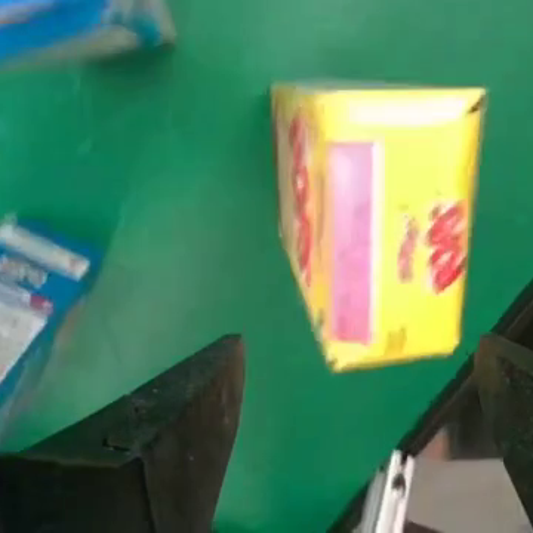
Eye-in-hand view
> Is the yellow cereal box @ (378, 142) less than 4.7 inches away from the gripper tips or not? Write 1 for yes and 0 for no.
1
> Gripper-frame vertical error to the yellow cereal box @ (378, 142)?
1.8 inches up
